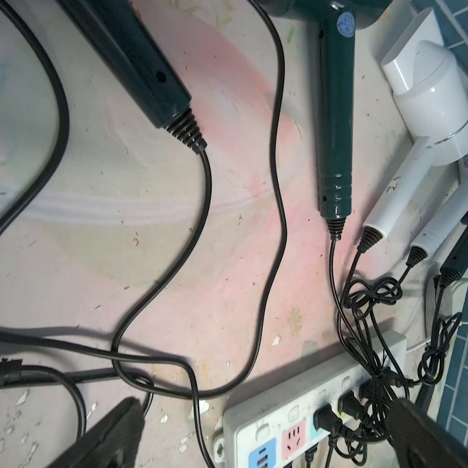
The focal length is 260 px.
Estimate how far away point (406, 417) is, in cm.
8.8
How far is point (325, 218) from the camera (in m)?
0.30
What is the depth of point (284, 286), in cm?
28.5
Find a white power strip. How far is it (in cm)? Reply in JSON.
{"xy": [269, 429], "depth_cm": 26.2}
